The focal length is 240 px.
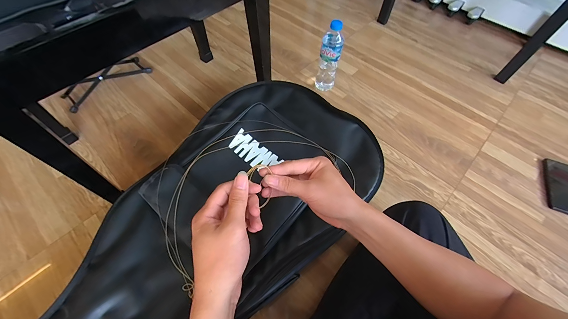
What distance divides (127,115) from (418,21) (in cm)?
121.2

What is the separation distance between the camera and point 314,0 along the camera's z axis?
117.8 centimetres

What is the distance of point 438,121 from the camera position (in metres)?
0.758

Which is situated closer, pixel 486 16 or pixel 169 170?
pixel 169 170

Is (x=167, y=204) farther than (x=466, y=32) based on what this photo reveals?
No

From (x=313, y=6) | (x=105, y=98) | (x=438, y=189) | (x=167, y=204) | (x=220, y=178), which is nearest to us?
(x=167, y=204)

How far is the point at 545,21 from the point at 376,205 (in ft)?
3.269

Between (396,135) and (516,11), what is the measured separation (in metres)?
0.775

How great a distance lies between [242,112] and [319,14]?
32.22 inches

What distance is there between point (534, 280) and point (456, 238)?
28.1 centimetres

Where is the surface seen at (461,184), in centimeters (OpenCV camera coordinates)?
(46.4, 6.6, 63.6)

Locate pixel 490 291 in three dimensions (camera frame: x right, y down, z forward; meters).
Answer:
(0.254, 0.163, 0.299)

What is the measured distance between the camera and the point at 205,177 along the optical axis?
0.494 meters

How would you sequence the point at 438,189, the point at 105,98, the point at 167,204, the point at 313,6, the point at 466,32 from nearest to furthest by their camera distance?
the point at 167,204, the point at 438,189, the point at 105,98, the point at 466,32, the point at 313,6

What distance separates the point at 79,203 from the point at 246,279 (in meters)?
0.494

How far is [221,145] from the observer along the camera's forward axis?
531mm

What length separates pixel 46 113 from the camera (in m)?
0.612

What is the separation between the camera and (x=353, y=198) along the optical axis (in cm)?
31.7

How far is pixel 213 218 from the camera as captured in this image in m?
0.263

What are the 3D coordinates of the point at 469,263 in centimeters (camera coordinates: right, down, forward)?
(25.2, 14.1, 32.9)

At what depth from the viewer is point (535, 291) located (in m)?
0.509

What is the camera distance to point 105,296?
38.8 centimetres

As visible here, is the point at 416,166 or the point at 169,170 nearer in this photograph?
the point at 169,170
